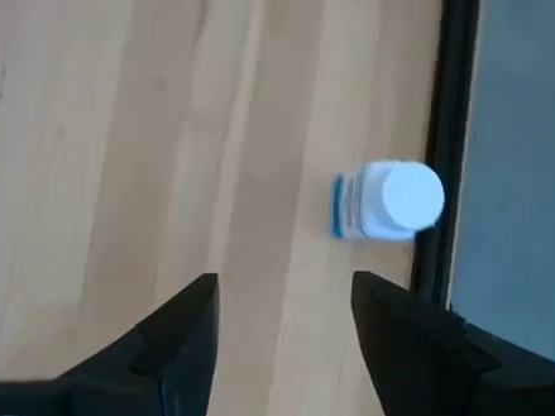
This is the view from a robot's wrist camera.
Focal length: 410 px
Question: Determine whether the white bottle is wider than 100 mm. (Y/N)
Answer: N

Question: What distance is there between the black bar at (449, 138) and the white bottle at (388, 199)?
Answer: 127 mm

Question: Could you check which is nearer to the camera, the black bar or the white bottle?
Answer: The white bottle

